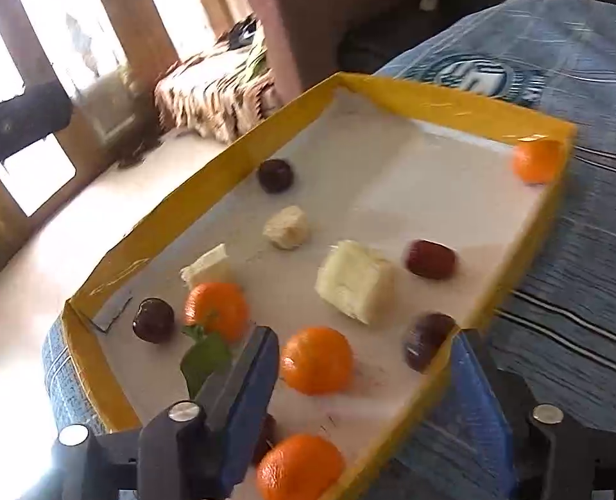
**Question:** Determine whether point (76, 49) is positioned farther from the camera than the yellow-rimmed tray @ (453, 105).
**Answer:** Yes

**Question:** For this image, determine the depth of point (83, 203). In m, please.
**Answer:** 2.48 metres from the camera.

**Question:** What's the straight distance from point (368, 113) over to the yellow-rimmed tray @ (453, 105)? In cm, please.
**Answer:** The distance is about 9 centimetres.

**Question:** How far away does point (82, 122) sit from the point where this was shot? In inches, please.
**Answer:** About 99 inches from the camera.

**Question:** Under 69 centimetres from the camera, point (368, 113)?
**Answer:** Yes

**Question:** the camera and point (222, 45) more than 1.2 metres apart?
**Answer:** Yes

